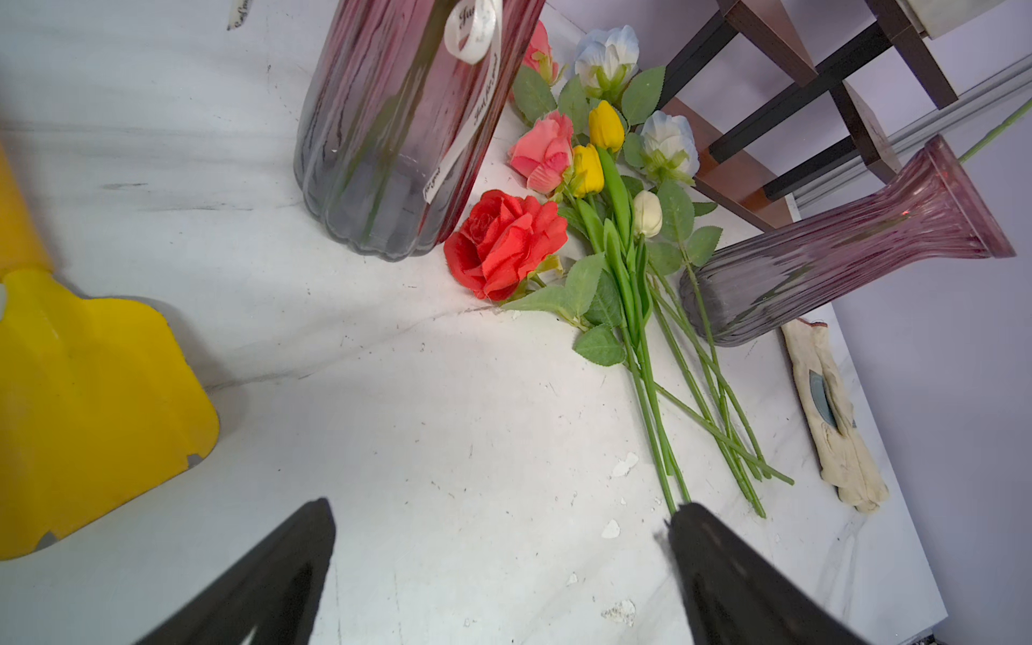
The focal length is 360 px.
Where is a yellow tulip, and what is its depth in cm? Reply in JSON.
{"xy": [604, 124], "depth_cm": 36.3}
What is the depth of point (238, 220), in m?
0.205
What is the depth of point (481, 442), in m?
0.234
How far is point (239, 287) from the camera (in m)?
0.194
